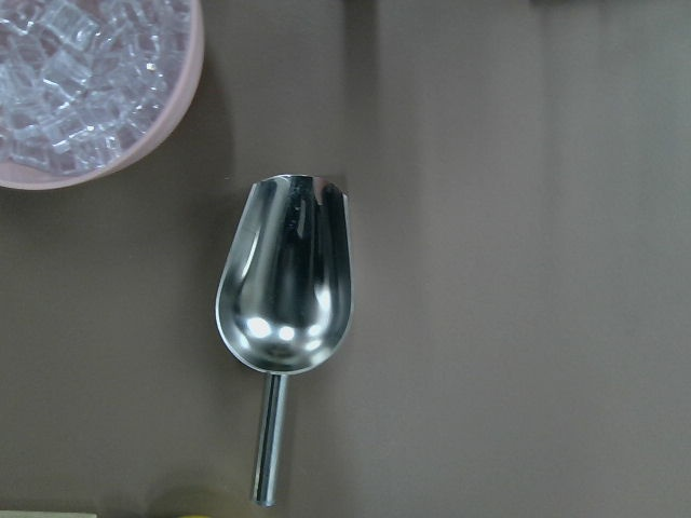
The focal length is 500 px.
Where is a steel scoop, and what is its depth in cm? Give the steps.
Location: (284, 301)
Edge pixels: (217, 318), (332, 354)
Size in pixels = sqrt((332 - 217)^2 + (354 - 318)^2) = 121 px
True size: about 8.6 cm
Distance = focal length * true size / size in pixels = 500 * 8.6 / 121 = 35.5 cm
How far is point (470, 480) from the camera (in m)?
0.40
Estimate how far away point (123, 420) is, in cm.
40.8
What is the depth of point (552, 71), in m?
0.37
